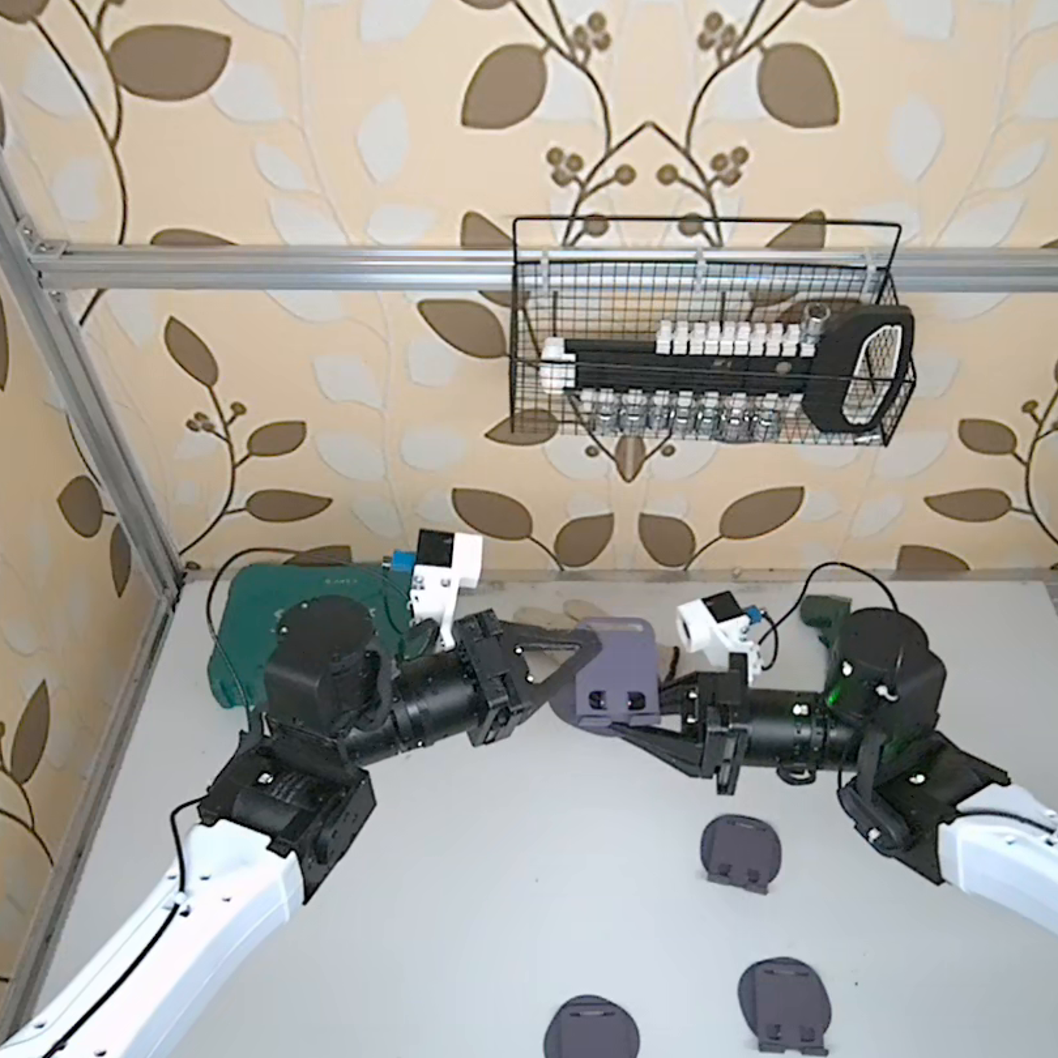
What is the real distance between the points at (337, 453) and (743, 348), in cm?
51.0
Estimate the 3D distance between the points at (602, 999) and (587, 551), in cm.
57.9
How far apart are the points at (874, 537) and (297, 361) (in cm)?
71.8
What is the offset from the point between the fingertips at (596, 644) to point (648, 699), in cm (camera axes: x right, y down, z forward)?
3.7, 3.9, -0.3
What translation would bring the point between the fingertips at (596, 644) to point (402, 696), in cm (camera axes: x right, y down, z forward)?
-12.5, 3.5, -6.8
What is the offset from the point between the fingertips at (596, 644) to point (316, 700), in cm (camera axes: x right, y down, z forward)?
-16.1, 3.5, -14.2
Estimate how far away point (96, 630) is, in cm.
107.8
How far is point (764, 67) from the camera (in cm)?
81.0
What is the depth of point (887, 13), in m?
0.780
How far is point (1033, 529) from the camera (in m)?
1.209
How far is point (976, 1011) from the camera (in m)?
0.845
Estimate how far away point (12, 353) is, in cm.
94.4
